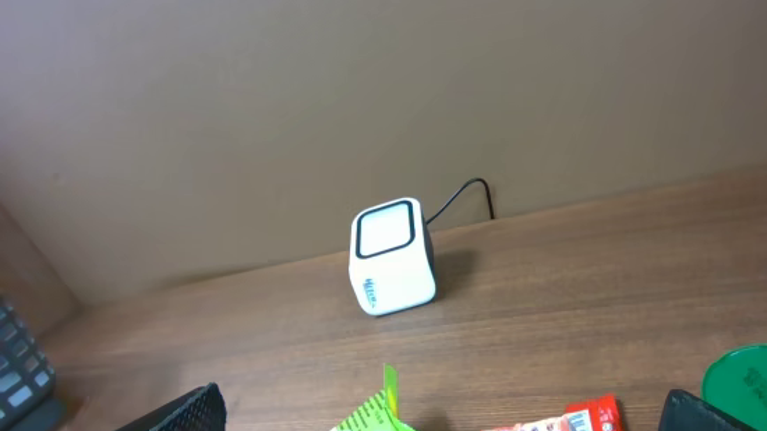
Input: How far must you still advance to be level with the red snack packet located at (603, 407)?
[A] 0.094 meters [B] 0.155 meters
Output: [B] 0.155 meters
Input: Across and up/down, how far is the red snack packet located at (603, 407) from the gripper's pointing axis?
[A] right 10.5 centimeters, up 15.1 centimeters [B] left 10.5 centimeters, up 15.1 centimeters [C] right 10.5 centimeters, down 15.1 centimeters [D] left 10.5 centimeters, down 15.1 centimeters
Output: [C] right 10.5 centimeters, down 15.1 centimeters
